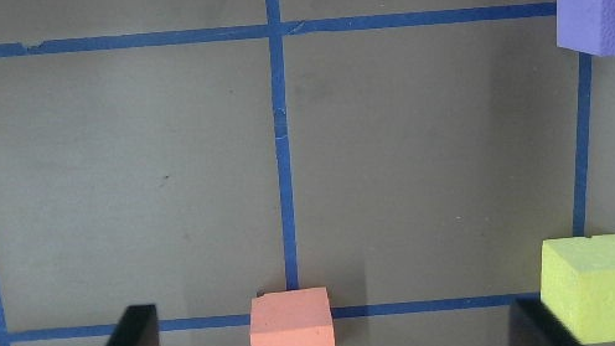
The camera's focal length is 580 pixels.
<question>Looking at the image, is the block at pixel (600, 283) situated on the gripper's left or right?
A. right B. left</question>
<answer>A</answer>
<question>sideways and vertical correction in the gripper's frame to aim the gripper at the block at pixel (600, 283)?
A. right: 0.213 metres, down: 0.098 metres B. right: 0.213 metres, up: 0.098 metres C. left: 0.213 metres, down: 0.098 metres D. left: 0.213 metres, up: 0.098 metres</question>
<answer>A</answer>
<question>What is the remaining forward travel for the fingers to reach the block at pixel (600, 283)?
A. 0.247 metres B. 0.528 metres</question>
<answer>A</answer>
